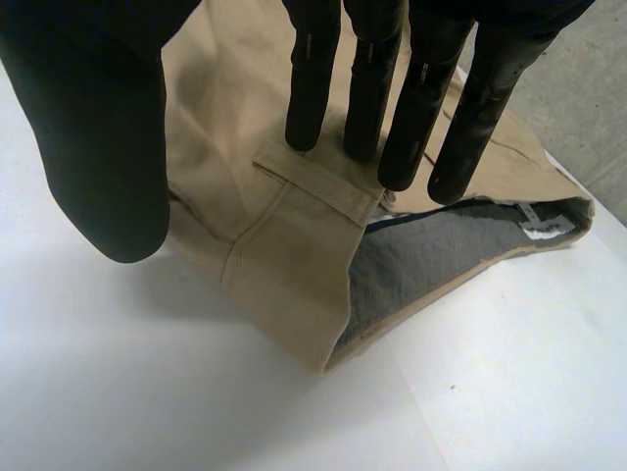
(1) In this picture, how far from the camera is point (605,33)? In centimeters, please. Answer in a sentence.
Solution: The distance between the lens and point (605,33) is 56.0 cm.
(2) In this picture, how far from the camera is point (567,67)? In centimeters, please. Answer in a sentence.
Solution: The distance between the lens and point (567,67) is 60.0 cm.
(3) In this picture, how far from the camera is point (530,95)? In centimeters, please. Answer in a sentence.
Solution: The distance between the lens and point (530,95) is 64.5 cm.
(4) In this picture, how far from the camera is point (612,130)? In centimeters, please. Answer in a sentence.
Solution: The distance between the lens and point (612,130) is 54.9 cm.
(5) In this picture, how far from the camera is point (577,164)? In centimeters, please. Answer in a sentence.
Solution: The distance between the lens and point (577,164) is 58.3 cm.
